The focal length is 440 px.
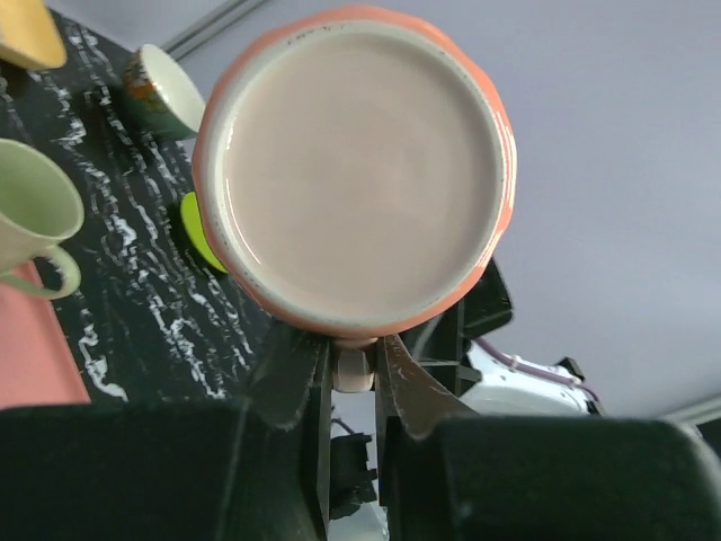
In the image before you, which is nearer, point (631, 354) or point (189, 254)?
point (189, 254)

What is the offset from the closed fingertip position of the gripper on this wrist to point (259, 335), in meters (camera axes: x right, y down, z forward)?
(-0.175, 0.085, 0.609)

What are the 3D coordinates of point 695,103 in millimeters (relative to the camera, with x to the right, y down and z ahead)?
(561, -288, 730)

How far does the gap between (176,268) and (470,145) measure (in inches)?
23.66

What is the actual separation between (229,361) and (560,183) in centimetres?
63.9

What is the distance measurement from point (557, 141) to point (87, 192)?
73.6 cm

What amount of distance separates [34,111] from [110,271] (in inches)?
8.18

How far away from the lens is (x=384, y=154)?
99mm

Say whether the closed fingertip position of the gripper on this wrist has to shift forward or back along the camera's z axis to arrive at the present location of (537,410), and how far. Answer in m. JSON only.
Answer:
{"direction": "forward", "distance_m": 0.311}

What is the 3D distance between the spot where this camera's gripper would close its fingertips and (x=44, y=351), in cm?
37.0

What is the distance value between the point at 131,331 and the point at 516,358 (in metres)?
0.428

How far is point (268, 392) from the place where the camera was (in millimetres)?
84

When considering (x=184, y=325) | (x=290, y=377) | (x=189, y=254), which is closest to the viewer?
(x=290, y=377)

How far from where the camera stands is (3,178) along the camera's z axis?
14.28 inches

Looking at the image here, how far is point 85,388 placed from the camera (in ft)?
1.329

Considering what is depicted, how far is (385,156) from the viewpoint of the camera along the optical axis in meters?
0.099

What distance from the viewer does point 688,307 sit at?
2.565ft

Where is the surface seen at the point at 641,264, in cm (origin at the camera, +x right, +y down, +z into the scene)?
(50.4, -1.9, 78.5)

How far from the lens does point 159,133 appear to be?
0.716m

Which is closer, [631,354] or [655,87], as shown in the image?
[655,87]

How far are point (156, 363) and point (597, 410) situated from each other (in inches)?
19.88

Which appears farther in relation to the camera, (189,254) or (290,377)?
(189,254)

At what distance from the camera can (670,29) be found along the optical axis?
72.1 centimetres

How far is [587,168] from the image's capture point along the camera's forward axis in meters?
0.774

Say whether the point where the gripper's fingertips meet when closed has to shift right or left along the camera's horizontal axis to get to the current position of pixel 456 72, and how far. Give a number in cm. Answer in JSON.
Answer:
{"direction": "right", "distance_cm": 2.3}

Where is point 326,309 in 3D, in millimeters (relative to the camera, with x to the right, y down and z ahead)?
(-9, 8, 107)

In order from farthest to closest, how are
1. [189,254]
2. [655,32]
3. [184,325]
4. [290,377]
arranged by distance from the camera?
[655,32]
[189,254]
[184,325]
[290,377]
